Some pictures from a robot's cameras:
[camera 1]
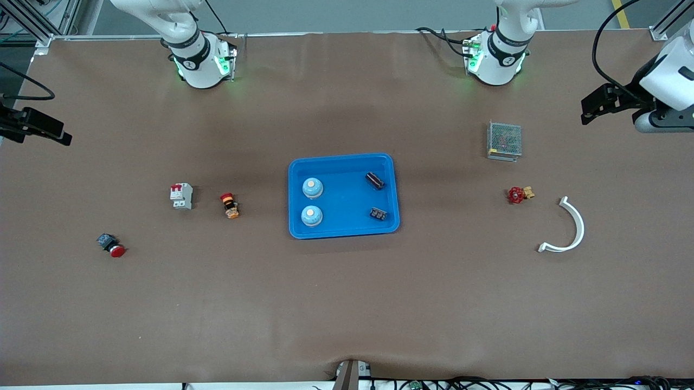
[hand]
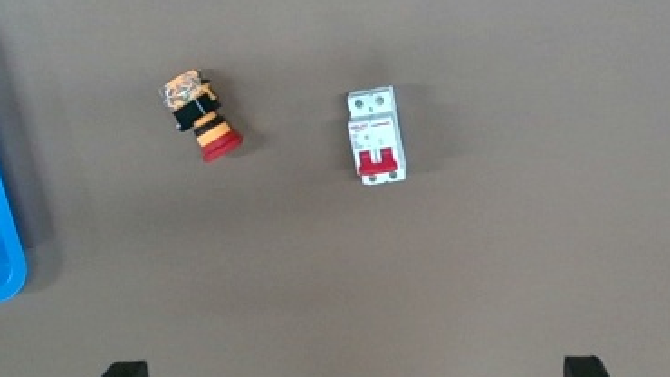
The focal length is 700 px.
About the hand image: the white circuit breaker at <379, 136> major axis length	3.1 in
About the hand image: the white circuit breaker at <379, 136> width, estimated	1.6 in
